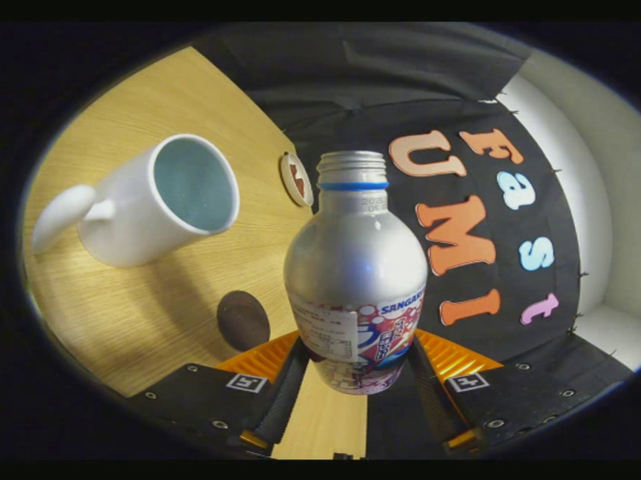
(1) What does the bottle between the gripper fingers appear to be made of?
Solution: Shiny metal
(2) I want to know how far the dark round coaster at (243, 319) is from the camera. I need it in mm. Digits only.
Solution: 267
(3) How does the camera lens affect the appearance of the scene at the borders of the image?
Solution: The wide-angle lens curves the scene and leaves dark borders around it.
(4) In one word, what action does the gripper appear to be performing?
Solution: Grasping
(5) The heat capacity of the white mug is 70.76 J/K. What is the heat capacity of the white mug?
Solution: 70.76 J/K
